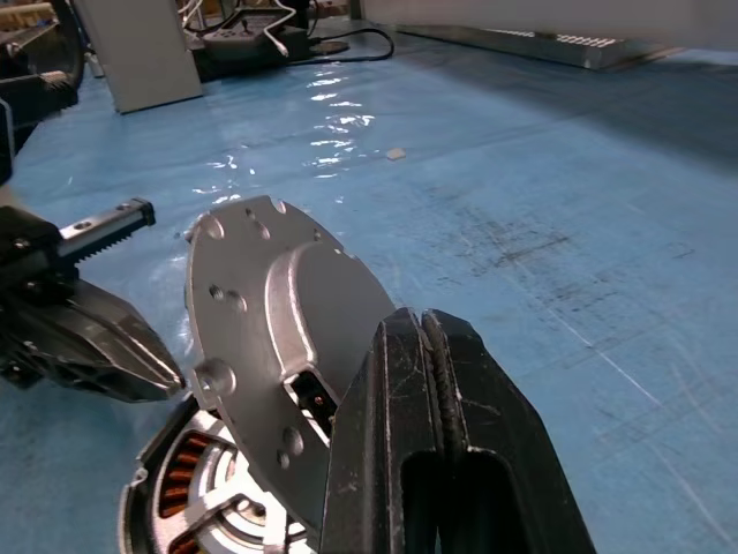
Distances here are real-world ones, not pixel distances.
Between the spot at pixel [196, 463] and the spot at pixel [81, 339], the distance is six centimetres.
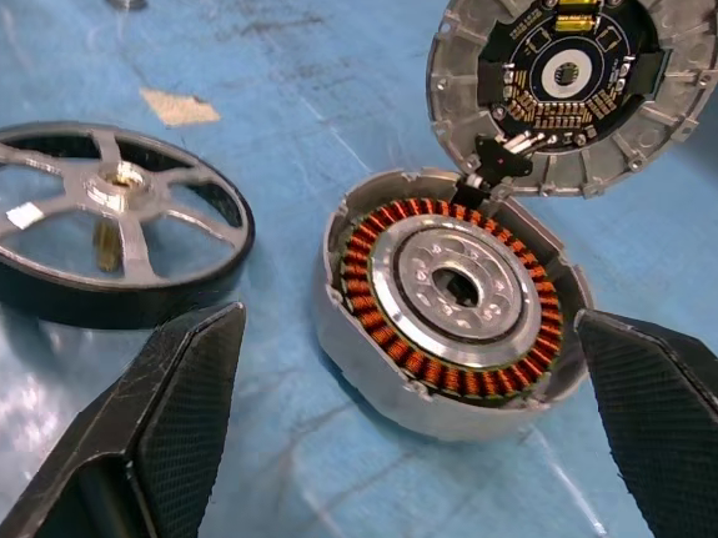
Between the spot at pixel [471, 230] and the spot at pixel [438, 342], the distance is five centimetres.
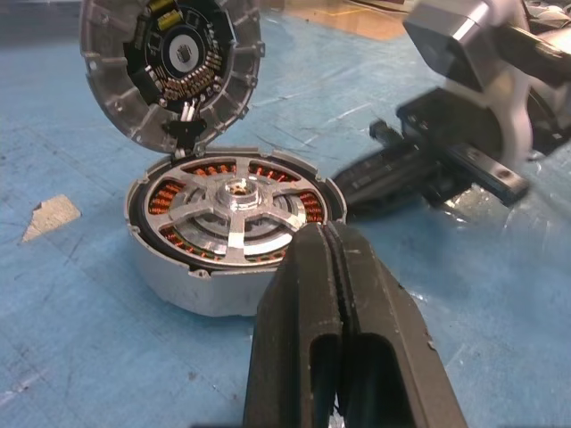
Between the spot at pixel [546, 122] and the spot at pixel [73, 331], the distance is twenty-five centimetres.
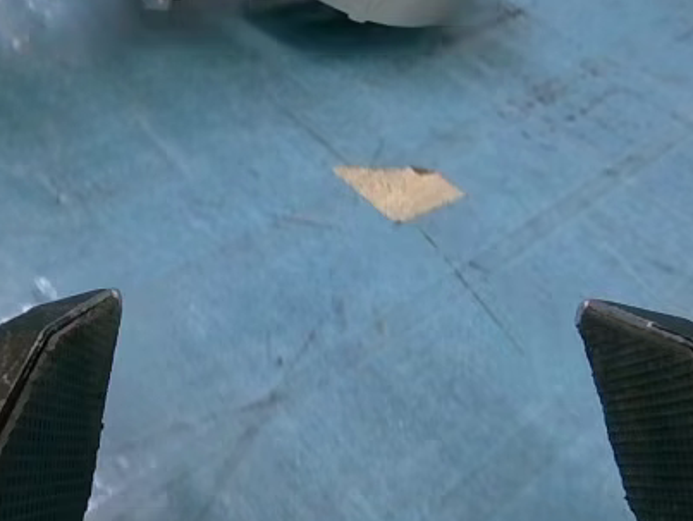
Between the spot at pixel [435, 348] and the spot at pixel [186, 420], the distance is six centimetres.
